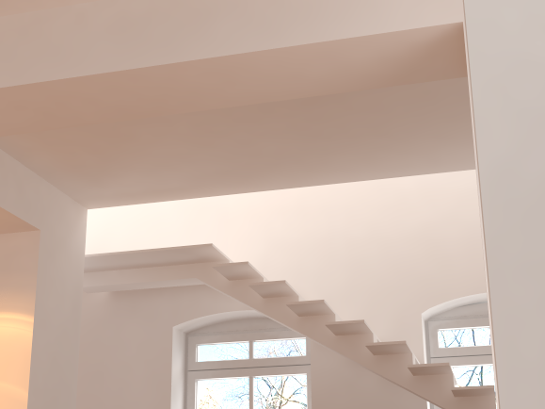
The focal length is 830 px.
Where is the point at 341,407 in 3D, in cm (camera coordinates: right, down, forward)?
(59, 174, 709)

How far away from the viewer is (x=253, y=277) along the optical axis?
22.7ft

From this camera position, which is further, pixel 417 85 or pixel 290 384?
pixel 290 384

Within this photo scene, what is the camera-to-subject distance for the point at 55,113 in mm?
4380

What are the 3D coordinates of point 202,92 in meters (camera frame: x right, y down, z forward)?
(-0.34, -0.55, 4.18)

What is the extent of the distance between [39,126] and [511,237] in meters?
4.06

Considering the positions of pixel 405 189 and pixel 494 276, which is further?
pixel 405 189

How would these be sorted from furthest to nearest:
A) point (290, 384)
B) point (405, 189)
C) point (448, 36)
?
1. point (290, 384)
2. point (405, 189)
3. point (448, 36)

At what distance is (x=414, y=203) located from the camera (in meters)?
7.52

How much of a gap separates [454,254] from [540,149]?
664 centimetres

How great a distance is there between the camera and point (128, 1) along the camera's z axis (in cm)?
408

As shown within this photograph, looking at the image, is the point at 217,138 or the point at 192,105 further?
the point at 217,138

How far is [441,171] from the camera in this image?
20.4 ft

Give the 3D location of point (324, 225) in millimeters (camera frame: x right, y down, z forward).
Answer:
(477, 196, 7674)

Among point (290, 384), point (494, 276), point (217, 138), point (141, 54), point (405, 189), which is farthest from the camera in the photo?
point (290, 384)

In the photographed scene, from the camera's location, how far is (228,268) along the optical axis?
6647mm

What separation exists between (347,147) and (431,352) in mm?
2485

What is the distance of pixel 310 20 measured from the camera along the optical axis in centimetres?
378

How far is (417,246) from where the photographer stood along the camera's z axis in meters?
7.38

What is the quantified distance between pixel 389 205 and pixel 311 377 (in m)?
1.70

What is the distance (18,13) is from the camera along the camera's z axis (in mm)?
4235

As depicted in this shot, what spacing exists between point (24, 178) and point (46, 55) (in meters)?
2.12

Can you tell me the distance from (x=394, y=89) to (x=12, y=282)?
310 centimetres
